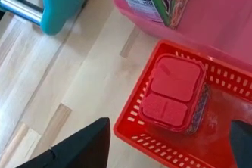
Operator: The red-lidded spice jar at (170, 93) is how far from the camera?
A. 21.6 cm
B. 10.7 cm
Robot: A
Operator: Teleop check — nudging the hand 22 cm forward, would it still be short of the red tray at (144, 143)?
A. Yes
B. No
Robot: B
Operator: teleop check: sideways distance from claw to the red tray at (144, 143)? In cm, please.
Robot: Left: 1.4 cm
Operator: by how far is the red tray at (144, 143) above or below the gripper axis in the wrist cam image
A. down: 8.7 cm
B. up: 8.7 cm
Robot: A
